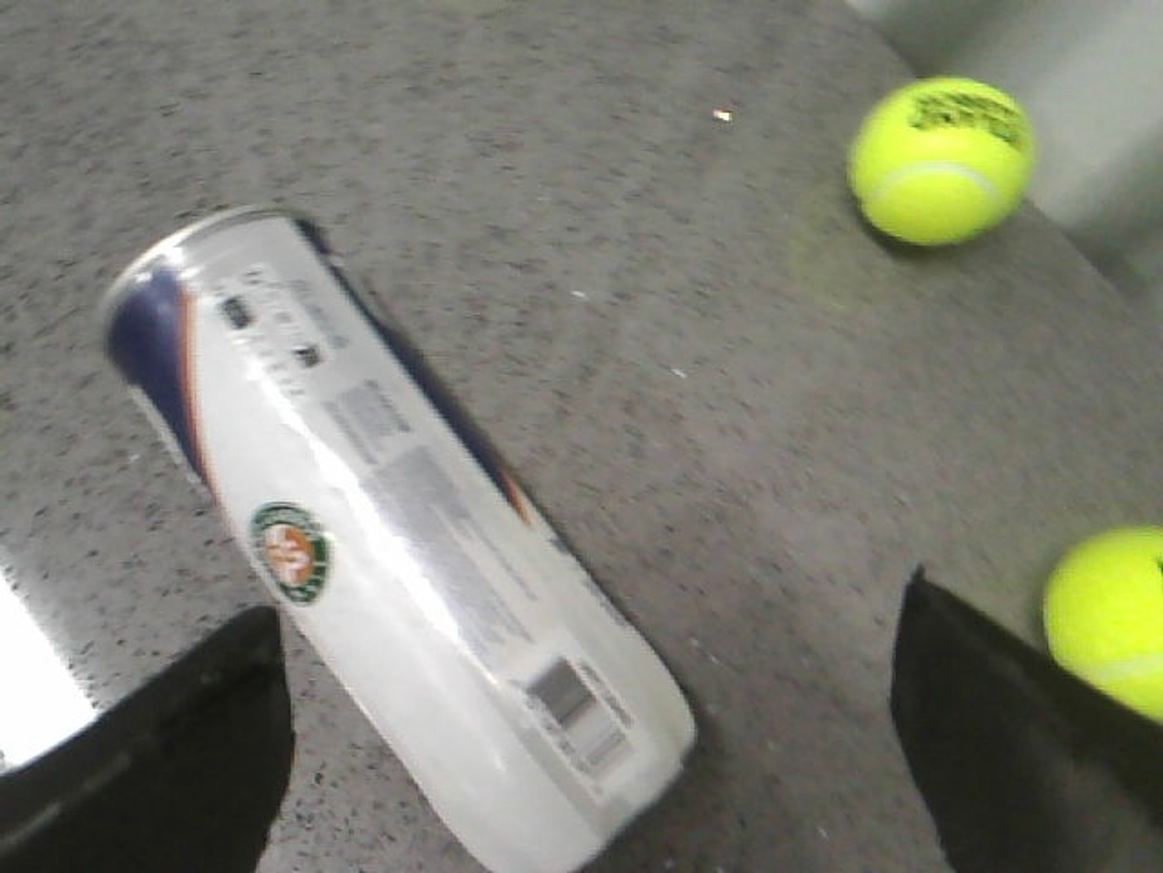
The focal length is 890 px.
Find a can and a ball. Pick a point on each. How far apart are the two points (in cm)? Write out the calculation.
Can: pixel (527, 708), depth ≈ 22.4 cm
Ball: pixel (942, 153), depth ≈ 33.3 cm
Difference in the image plane ≈ 22.5 cm
Depth difference = 33.3 - 22.4 = 10.9 cm
Total distance = sqrt(difference in the image plane^2 + depth difference^2) = sqrt(22.5^2 + 10.9^2) = 25.0 cm
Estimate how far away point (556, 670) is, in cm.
22.9
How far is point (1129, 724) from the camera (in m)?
0.080
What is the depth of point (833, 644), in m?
0.317
